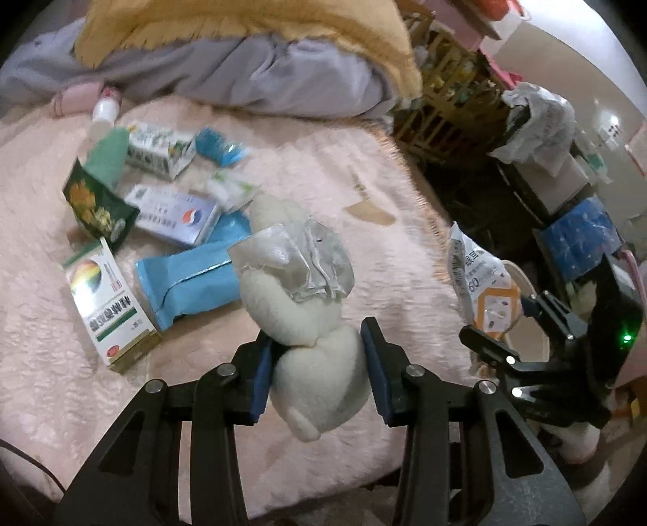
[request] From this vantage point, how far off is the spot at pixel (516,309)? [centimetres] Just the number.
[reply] 16.9
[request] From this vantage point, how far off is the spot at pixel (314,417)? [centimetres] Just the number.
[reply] 8.6
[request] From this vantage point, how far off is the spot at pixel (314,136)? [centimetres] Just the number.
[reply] 34.3
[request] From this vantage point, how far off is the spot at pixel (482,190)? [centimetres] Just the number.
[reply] 121.5
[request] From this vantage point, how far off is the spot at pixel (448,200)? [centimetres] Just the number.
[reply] 133.0
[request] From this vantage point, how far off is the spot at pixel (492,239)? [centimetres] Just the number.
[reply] 125.5
